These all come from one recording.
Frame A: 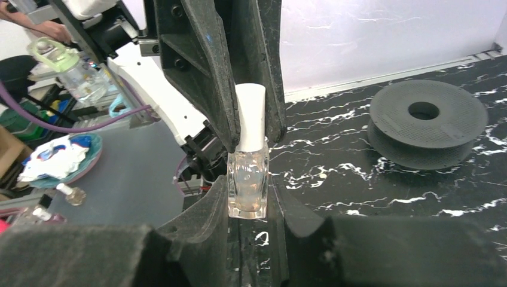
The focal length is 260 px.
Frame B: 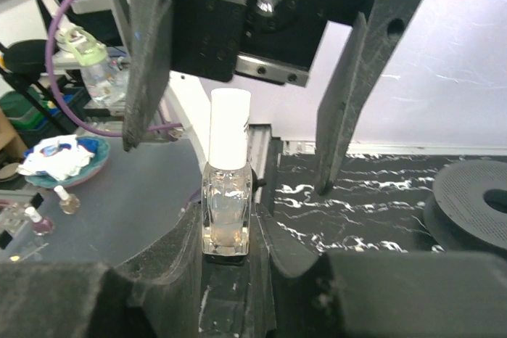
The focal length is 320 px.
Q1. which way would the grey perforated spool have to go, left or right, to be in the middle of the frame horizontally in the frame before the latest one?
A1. left

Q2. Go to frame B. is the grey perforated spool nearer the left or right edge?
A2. right

